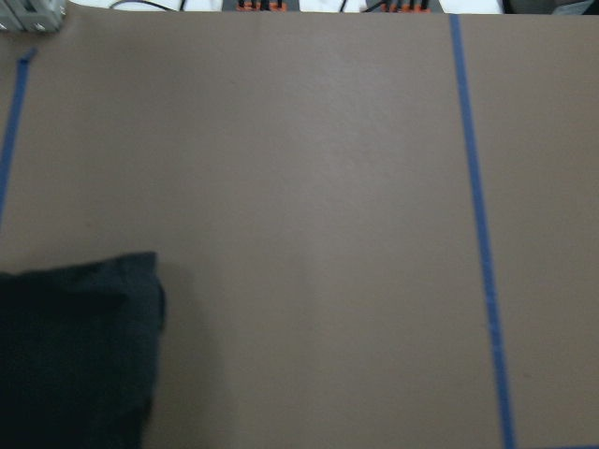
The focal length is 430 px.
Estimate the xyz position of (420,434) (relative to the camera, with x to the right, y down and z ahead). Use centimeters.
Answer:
(8.9, 15.6, 31.9)

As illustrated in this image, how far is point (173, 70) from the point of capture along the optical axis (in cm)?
39.4

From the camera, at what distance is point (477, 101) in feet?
1.330

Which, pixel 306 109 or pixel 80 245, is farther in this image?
pixel 306 109

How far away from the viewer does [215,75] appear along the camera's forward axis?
0.396 m

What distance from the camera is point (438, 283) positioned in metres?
0.353

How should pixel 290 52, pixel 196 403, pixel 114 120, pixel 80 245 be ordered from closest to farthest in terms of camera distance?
pixel 196 403
pixel 80 245
pixel 114 120
pixel 290 52

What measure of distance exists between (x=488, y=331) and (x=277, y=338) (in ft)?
0.548

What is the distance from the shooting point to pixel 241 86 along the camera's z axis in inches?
15.52

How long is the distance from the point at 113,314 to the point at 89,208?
91 millimetres

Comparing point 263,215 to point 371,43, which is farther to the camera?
point 371,43

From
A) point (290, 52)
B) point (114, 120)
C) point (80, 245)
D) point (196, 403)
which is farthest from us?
point (290, 52)

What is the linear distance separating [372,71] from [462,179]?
5.16 inches

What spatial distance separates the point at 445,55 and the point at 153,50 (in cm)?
27.6

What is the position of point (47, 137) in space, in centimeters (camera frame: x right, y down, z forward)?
(-21.6, -7.3, 36.8)

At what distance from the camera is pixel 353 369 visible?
0.329 metres

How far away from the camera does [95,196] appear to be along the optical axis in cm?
35.6

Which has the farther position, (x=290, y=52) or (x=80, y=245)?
(x=290, y=52)

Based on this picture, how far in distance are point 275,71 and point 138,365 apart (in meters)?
0.276

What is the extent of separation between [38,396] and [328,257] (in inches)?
9.26

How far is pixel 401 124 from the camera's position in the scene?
15.49 inches

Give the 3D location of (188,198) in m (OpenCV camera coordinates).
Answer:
(-0.093, -0.020, 0.360)

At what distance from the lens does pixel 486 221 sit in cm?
37.1
